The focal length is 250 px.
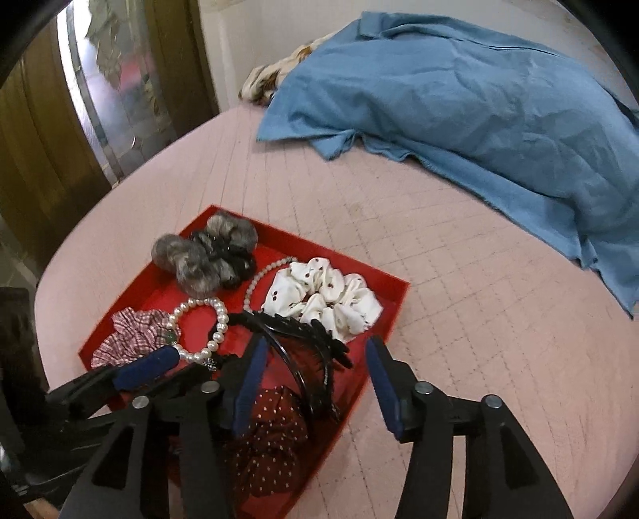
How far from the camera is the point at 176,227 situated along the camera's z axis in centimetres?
30.0

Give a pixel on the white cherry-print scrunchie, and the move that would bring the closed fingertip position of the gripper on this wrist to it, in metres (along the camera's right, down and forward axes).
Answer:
[323,299], offset (0.005, -0.018, 0.060)

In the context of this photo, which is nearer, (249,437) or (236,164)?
(249,437)

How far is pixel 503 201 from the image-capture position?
306 millimetres

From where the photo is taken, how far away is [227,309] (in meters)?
0.219

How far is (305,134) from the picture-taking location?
0.407 meters

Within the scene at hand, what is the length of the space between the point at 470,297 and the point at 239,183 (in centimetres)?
35.3

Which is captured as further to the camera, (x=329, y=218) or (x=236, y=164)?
(x=236, y=164)

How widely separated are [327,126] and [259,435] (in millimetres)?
488

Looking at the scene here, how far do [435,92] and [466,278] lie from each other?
12.54 inches

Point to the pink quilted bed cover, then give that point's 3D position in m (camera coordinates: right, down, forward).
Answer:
(459, 279), at (0.158, 0.005, 0.236)

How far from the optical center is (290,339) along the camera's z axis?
17.5 centimetres

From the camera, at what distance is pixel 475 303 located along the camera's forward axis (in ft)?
0.716

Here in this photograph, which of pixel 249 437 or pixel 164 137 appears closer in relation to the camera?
pixel 249 437

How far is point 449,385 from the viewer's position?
17.4 cm

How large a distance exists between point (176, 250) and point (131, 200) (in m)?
0.322

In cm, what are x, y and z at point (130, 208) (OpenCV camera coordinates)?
(-34.3, -12.3, 34.9)

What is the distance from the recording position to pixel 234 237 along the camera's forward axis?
0.708 ft

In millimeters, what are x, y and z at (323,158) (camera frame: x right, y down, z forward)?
(14, -198, 385)

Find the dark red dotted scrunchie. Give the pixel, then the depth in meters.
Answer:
(271, 431), 0.132 meters
